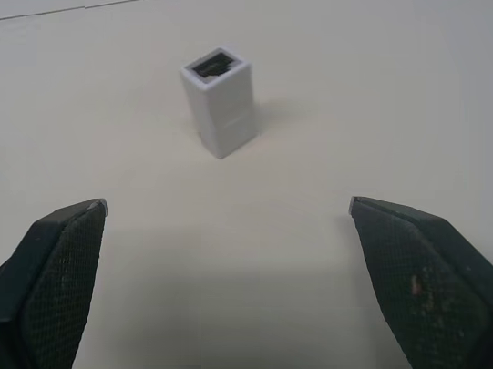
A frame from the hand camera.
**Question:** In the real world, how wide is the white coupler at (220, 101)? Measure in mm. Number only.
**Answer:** 23

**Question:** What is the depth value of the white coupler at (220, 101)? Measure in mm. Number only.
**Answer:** 120

